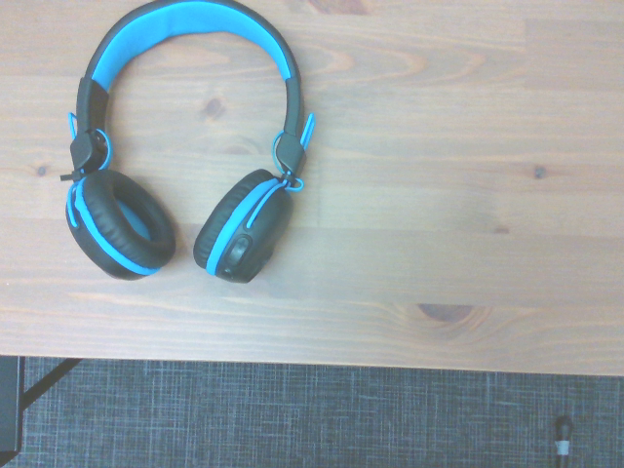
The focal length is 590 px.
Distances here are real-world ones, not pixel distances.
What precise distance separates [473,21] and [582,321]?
0.23m

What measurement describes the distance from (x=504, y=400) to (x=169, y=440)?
2.048 feet

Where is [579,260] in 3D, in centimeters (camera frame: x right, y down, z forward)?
(19.1, 2.3, 42.9)

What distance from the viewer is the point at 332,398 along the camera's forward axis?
1.11 meters

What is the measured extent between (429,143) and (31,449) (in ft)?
3.39

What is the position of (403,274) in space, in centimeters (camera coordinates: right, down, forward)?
(6.5, 3.3, 42.7)

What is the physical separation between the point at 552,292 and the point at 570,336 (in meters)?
0.03

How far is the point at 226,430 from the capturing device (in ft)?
3.64

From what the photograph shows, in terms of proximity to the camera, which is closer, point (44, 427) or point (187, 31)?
point (187, 31)

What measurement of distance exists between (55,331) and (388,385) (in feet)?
2.61

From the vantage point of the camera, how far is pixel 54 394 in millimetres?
1119

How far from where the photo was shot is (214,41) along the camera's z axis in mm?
436

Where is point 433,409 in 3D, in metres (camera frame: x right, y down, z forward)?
(0.223, 0.336, 1.106)

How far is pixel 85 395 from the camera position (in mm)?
1116

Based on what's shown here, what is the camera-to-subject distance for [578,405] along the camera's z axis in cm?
108.6

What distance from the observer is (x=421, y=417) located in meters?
1.11

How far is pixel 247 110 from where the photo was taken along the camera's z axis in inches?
17.07

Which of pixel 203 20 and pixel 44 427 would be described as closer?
pixel 203 20

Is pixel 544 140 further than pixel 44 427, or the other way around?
pixel 44 427

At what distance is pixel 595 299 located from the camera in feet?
1.40

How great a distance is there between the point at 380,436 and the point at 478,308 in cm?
75.7
